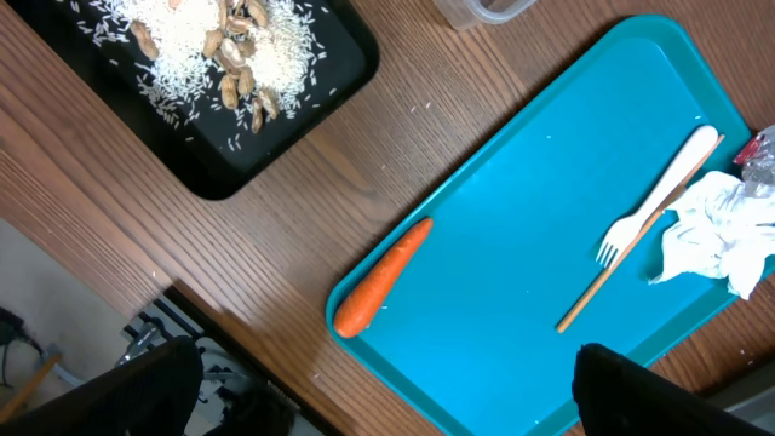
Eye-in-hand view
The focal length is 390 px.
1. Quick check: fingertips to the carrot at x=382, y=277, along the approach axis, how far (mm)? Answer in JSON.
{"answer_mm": 227}
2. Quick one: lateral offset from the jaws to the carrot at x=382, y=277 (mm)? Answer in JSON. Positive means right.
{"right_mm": -6}
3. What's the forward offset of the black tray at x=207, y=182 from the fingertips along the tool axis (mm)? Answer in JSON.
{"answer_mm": 251}
